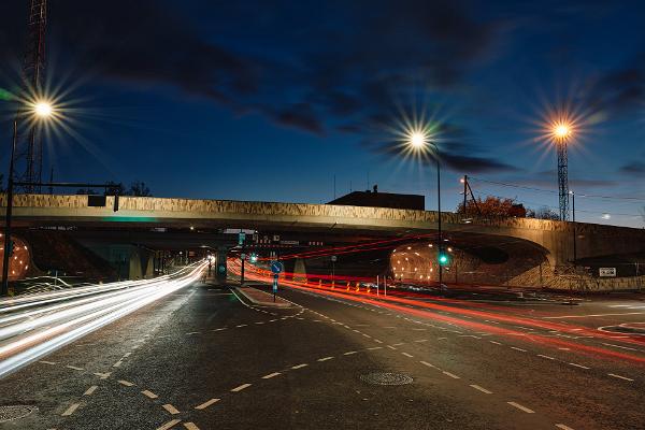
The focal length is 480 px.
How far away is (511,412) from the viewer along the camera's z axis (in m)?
7.26

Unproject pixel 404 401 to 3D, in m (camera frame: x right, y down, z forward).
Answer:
(1.34, 3.05, 7.82)

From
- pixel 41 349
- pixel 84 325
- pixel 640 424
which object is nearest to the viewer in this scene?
pixel 640 424

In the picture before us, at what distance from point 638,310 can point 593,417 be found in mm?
24222

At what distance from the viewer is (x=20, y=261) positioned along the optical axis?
50.0 m

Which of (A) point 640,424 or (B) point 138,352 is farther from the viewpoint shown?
(B) point 138,352

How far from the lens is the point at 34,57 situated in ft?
203

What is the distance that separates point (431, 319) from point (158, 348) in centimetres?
1205

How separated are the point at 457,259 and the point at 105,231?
2054 inches

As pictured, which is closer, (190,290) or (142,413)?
(142,413)

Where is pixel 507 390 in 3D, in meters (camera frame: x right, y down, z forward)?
(3.31, 3.14, 8.55)

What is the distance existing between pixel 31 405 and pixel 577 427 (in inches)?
321

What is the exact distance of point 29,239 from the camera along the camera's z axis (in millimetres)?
63625

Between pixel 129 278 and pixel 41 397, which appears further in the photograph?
pixel 129 278

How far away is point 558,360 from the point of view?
11438 mm

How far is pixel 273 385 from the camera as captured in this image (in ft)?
29.1

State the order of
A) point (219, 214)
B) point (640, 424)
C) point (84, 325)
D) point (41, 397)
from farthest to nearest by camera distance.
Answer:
point (219, 214) → point (84, 325) → point (41, 397) → point (640, 424)

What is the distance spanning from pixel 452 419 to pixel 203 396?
13.4ft

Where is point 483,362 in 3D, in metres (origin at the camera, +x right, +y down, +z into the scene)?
(3.73, 3.43, 11.10)

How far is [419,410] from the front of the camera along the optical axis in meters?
7.35

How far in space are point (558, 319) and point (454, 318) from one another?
4.58 metres

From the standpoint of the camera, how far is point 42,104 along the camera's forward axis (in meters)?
24.0

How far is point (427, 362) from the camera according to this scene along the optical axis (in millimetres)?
11047
